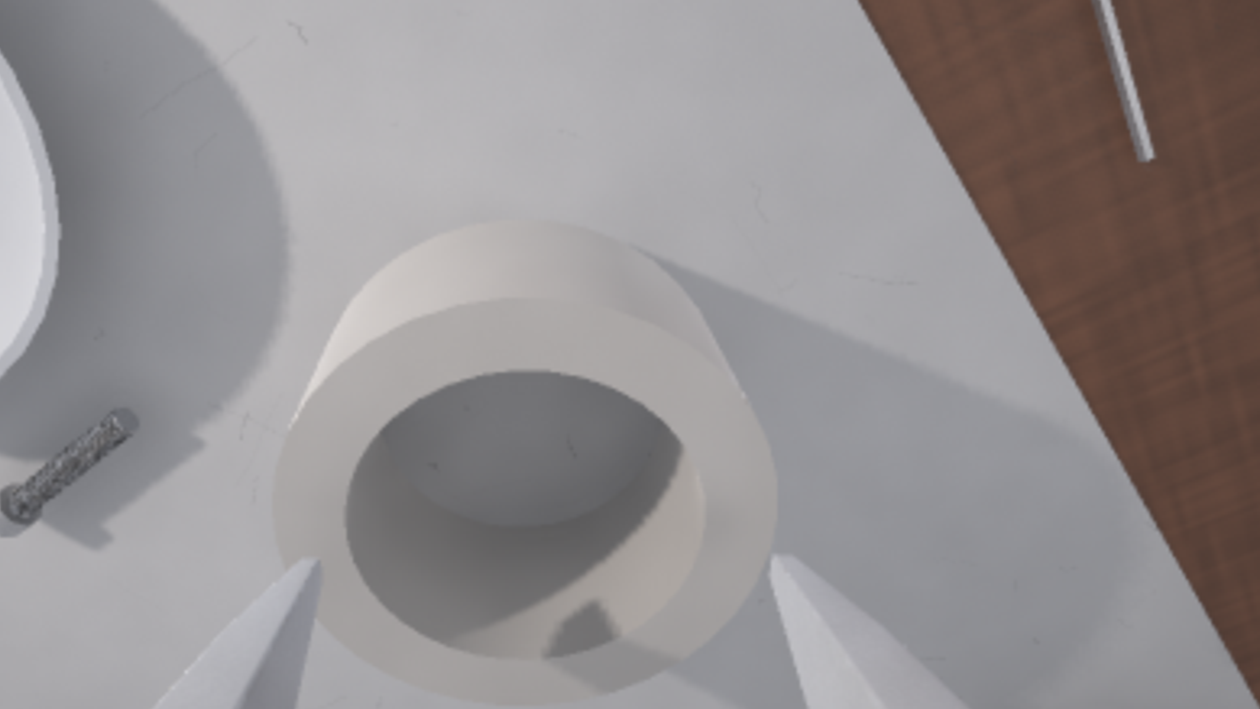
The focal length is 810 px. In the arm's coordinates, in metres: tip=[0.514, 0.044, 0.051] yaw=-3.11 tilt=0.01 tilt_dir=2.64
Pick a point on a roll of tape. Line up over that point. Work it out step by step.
Roll of tape: pixel (536, 581)
Where the gripper would land: (535, 413)
Gap right in the image ≈ -0.001 m
Gap up in the image ≈ -0.038 m
Image right, in the arm's axes = (cos(yaw), sin(yaw)) = (cos(-3.11), sin(-3.11)) = (-1.000, -0.032)
Image up, in the arm's axes = (-sin(yaw), cos(yaw)) = (0.032, -1.000)
Move = gap right × image right + gap up × image up = -0.001 × (-1.000, -0.032) + (-0.038) × (0.032, -1.000) = (0.000, 0.038) m
Goal = tip + move = (0.514, 0.044) + (0.000, 0.038) = (0.514, 0.082) m
Length of the move = √(0.000² + 0.038²) = 0.038 m
Already lined up (within 0.02 m)? 0.038 ≥ 0.02, so no
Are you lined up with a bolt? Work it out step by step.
Bolt: pixel (56, 474)
Where the gripper would land: (535, 413)
Gap right in the image ≈ -0.125 m
Gap up in the image ≈ -0.010 m
Image right, in the arm's axes = (cos(yaw), sin(yaw)) = (cos(-3.11), sin(-3.11)) = (-1.000, -0.032)
Image up, in the arm's axes = (-sin(yaw), cos(yaw)) = (0.032, -1.000)
Move = gap right × image right + gap up × image up = -0.125 × (-1.000, -0.032) + (-0.010) × (0.032, -1.000) = (0.125, 0.014) m
Goal = tip + move = (0.514, 0.044) + (0.125, 0.014) = (0.639, 0.058) m
Length of the move = √(0.125² + 0.014²) = 0.126 m
Lined up (within 0.02 m)? 0.126 ≥ 0.02, so no
